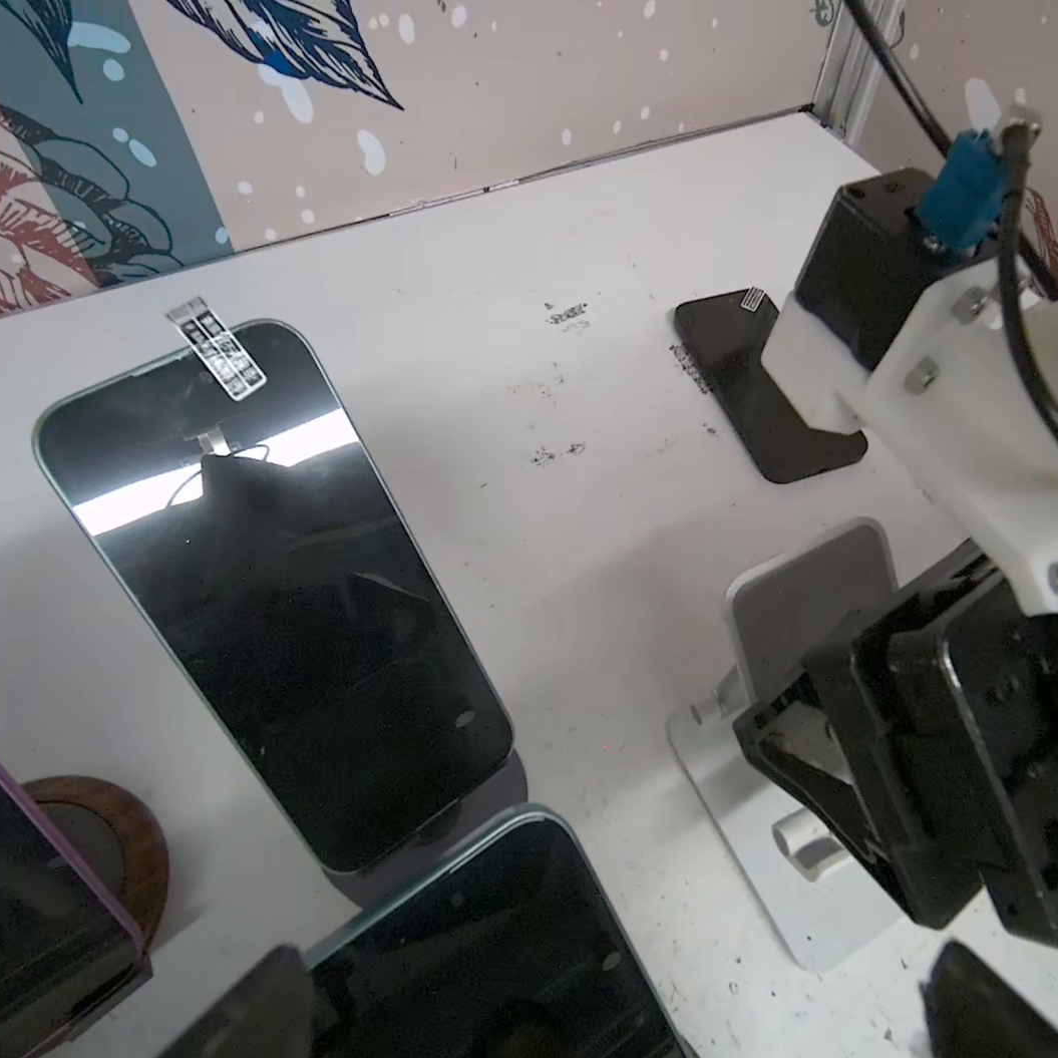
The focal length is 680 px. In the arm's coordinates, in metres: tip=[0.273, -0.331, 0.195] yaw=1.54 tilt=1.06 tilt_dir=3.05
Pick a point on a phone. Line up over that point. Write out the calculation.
Phone: at (508, 1019)
Spot straight below the gripper: (579, 1010)
Error right in the picture ≈ -0.016 m
Error up in the picture ≈ -0.001 m
Picture right, in the arm's axes = (cos(yaw), sin(yaw)) = (cos(1.54), sin(1.54)) = (0.031, 1.000)
Picture up, in the arm's axes = (-sin(yaw), cos(yaw)) = (-1.000, 0.031)
Move = error right × picture right + error up × picture up = -0.016 × (0.031, 1.000) + (-0.001) × (-1.000, 0.031) = (0.001, -0.016) m
New position = tip + move = (0.273, -0.331) + (0.001, -0.016) = (0.274, -0.347) m
Distance to move = √(0.001² + (-0.016)²) = 0.016 m
Lined up before the move (within 0.02 m)? 0.016 < 0.02, so yes
